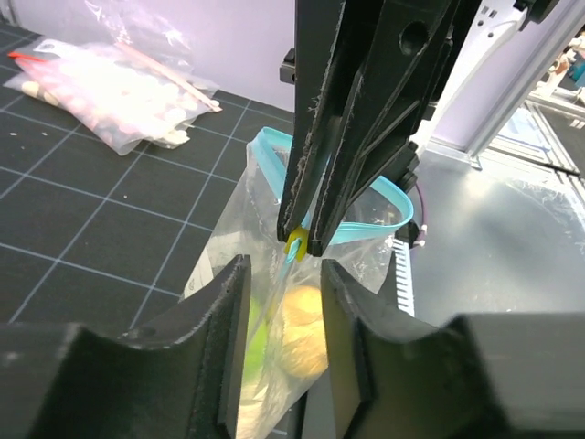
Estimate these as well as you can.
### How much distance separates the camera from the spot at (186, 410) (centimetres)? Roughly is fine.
6 cm

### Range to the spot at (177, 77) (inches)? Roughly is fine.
27 in

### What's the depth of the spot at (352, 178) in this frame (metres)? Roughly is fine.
0.14 m

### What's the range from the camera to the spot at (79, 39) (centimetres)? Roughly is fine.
70 cm

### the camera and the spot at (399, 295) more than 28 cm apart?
yes

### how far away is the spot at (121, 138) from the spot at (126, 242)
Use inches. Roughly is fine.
6 in

